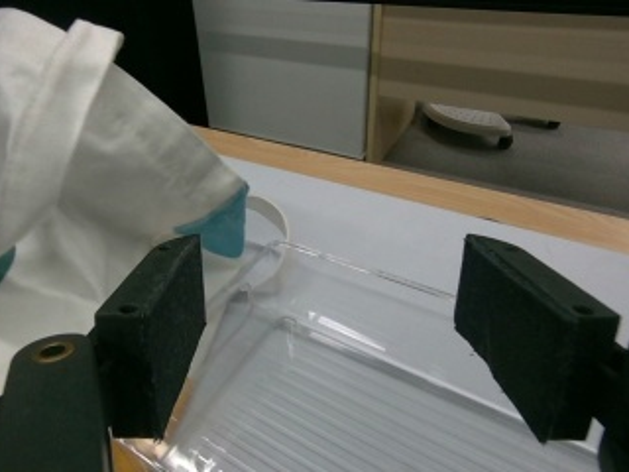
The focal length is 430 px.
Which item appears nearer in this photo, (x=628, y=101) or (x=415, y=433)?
(x=415, y=433)

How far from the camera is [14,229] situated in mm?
196

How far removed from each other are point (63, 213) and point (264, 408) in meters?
0.171

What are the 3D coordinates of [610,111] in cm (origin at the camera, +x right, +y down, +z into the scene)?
(82.8, -35.0, 122.9)

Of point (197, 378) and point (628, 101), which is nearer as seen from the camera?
point (197, 378)

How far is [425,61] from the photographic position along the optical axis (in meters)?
1.377

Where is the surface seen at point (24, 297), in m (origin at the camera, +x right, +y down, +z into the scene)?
(-0.172, 0.037, 0.244)

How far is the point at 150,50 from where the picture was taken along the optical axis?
1429 mm

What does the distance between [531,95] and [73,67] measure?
54.28 inches

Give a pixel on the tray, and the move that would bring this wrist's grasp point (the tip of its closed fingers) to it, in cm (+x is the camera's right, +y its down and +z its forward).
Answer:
(341, 362), offset (1.5, 8.3, 19.1)

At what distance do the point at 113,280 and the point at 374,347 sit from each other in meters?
0.185

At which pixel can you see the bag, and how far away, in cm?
[46,197], 19.2 cm

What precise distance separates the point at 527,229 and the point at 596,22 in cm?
101.5

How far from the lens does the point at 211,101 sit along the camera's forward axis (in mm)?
1811

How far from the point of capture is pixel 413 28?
133.5 centimetres

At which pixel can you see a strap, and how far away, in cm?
(50, 138), 18.6 cm

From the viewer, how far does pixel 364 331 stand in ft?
1.068

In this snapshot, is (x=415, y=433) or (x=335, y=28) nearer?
(x=415, y=433)

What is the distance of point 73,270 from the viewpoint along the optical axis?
0.807 ft

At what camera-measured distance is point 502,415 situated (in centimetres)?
27.1
